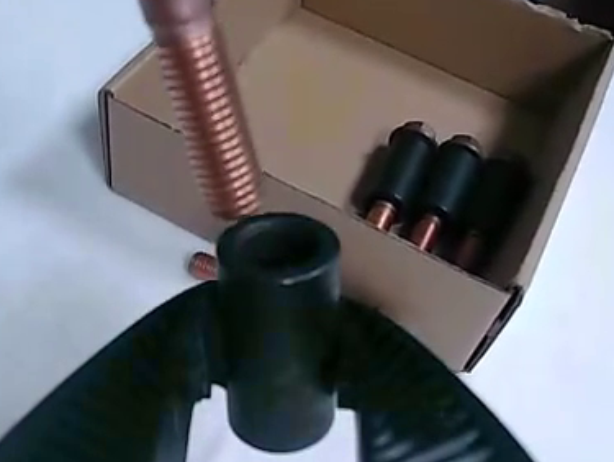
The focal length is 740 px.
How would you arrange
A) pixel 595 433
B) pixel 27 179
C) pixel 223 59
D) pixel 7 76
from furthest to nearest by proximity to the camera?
pixel 7 76
pixel 27 179
pixel 595 433
pixel 223 59

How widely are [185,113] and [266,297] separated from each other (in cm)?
3.0

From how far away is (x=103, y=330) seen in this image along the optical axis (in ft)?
0.819

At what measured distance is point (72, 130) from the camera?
11.91 inches

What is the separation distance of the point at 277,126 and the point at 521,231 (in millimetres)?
116

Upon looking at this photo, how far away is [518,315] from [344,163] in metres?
0.094

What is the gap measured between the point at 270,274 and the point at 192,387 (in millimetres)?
21

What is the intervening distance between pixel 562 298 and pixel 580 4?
3.097ft

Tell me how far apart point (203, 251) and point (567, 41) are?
0.603 ft

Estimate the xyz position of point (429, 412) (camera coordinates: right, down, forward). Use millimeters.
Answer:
(16, 24, 100)

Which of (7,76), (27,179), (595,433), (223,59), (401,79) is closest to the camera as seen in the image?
(223,59)

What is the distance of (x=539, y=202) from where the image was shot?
262 millimetres

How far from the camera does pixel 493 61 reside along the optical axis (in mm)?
344

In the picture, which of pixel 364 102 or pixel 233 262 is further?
pixel 364 102

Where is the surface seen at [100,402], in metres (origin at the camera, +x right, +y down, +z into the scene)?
(-0.028, 0.023, 0.101)

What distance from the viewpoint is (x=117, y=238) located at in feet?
0.896

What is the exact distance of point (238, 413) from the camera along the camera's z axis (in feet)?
0.420

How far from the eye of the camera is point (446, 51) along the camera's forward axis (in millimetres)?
353

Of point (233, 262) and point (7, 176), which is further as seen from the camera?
point (7, 176)

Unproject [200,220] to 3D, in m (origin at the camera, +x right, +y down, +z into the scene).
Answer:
(-0.039, -0.004, 0.271)

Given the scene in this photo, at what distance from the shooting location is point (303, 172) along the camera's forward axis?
305 millimetres

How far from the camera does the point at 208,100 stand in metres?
0.104

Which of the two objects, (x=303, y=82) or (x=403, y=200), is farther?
(x=303, y=82)
